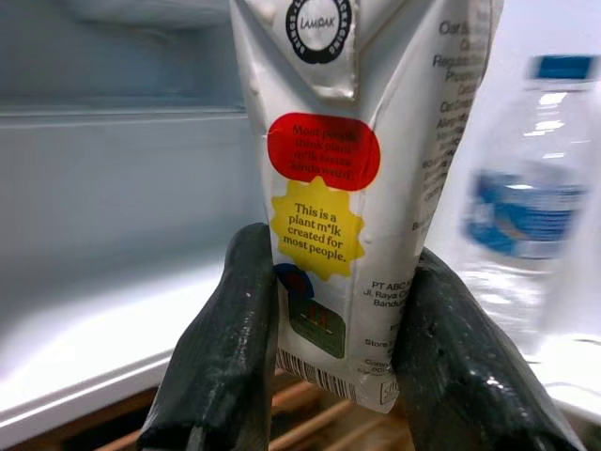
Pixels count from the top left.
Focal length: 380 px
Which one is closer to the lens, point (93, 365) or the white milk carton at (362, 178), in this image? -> The white milk carton at (362, 178)
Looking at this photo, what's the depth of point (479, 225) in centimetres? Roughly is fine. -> About 25 cm
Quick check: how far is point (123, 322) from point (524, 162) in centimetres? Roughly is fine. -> About 34 cm
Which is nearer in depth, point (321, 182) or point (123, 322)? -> Point (321, 182)
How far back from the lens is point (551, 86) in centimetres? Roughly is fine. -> About 22 cm
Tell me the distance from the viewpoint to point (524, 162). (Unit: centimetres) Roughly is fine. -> About 23 cm
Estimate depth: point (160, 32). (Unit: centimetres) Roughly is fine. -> About 49 cm
